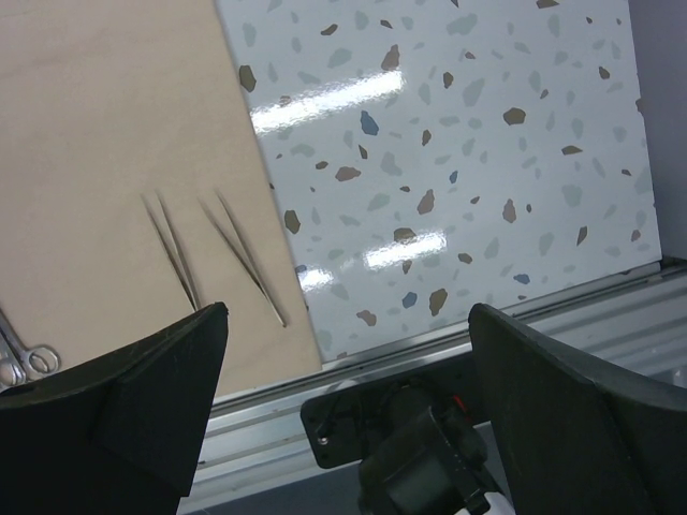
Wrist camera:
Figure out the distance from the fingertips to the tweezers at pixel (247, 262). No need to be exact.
I'd put it at 23 cm.
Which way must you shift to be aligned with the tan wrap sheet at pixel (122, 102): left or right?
The answer is left.
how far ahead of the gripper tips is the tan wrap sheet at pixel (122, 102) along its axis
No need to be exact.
Around 23 cm forward.
